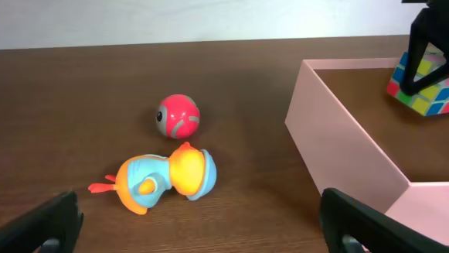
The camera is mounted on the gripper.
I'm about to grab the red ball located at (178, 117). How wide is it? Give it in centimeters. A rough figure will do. Probably around 6 centimeters.
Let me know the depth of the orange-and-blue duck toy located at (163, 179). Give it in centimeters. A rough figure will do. Around 24 centimeters.
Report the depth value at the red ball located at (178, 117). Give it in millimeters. Around 310 millimeters.
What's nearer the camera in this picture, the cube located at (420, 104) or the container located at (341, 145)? It's the container.
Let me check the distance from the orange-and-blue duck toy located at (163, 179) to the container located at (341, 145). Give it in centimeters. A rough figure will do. Somewhere around 17 centimeters.
